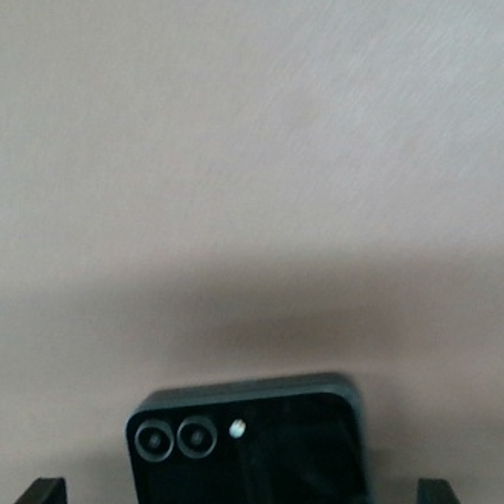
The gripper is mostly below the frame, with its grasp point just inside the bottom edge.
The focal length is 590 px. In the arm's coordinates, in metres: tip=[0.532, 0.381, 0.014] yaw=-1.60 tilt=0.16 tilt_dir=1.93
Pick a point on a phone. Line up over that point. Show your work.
Phone: at (249, 469)
Going straight down, the gripper lands at: (246, 482)
Offset right in the picture ~ 0.002 m
Offset up in the picture ~ 0.004 m
Picture right, in the arm's axes = (cos(yaw), sin(yaw)) = (cos(-1.60), sin(-1.60)) = (-0.029, -1.000)
Picture up, in the arm's axes = (-sin(yaw), cos(yaw)) = (1.000, -0.029)
Move = offset right * picture right + offset up * picture up = 0.002 * (-0.029, -1.000) + 0.004 * (1.000, -0.029) = (0.004, -0.002) m
Target = tip + move = (0.532, 0.381) + (0.004, -0.002) = (0.536, 0.379) m
Length of the move = sqrt(0.004**2 + (-0.002)**2) = 0.004 m
Lined up before moving (within 0.02 m)? 0.004 < 0.02, so yes
